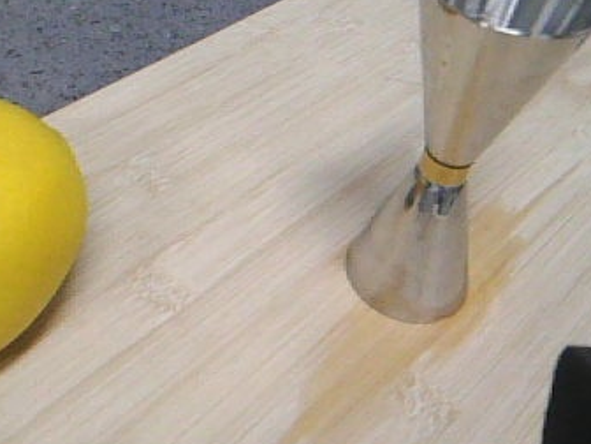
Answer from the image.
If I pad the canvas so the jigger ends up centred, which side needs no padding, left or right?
Left

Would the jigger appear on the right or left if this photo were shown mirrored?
Left

